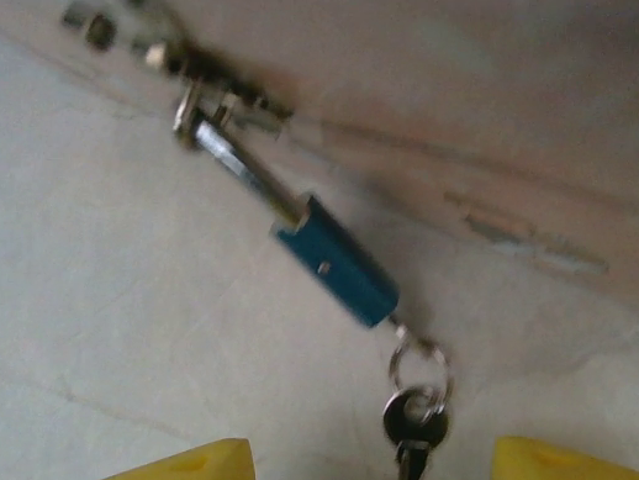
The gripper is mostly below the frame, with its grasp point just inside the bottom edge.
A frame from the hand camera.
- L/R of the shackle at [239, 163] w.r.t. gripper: Left
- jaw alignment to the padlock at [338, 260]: Left: 0.01 meters and up: 0.04 meters
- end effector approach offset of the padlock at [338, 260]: 0.01 meters
